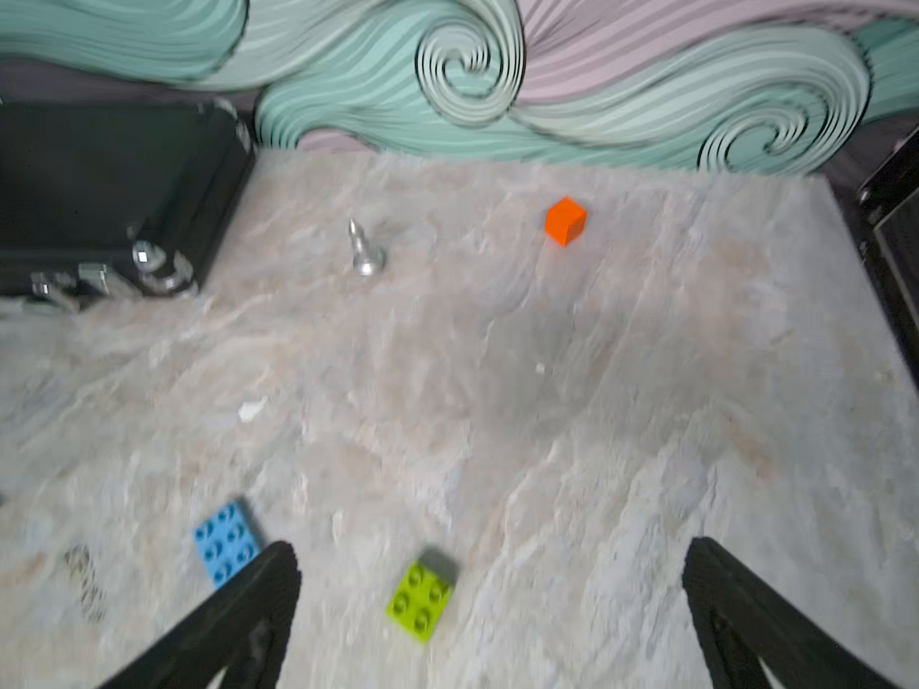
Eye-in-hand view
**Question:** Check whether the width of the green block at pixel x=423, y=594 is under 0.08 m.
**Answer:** Yes.

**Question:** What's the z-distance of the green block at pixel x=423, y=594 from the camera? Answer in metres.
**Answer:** 0.255 m.

